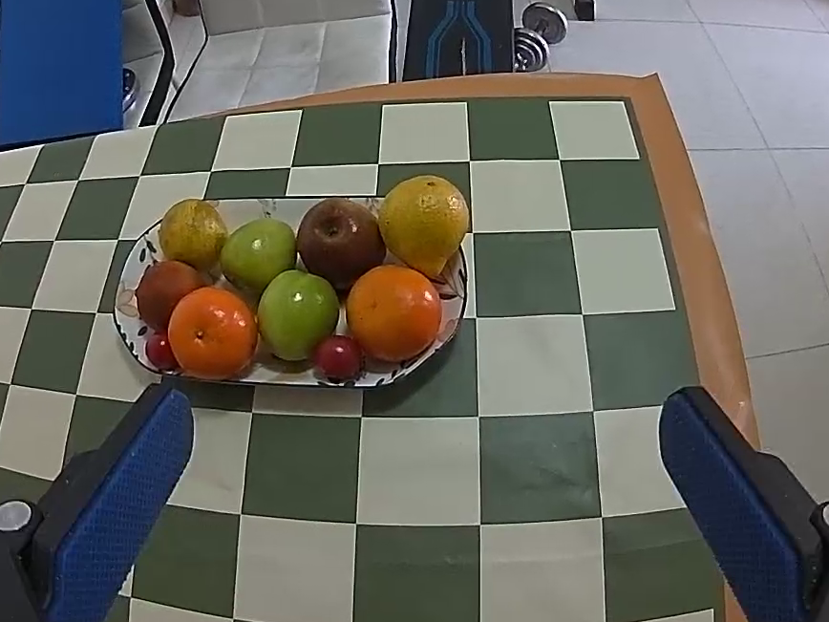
Is the small red tomato @ (159, 353)'s pixel x-coordinate less than half the image width? Answer: yes
Imagine looking back at the camera from the far side of the scene. Would the green apple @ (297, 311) be on your left or right compared to the small red tomato @ (159, 353)? Answer: left
